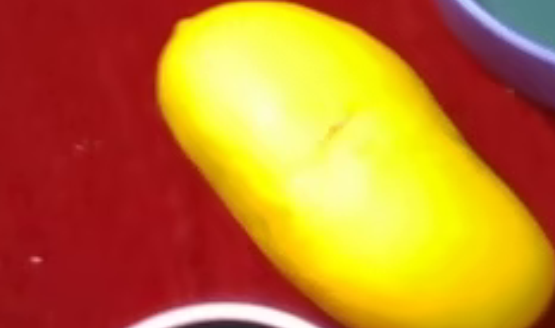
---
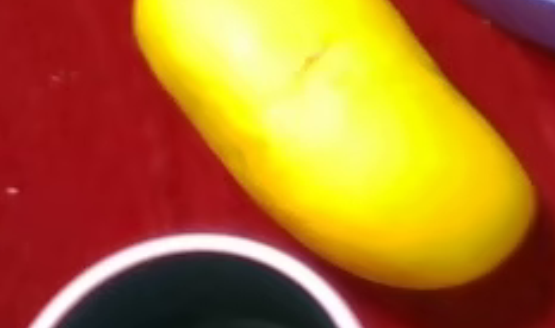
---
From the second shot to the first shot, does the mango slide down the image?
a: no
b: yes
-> b: yes
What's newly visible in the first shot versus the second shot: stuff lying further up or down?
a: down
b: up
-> b: up
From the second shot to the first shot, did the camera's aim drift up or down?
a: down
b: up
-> b: up
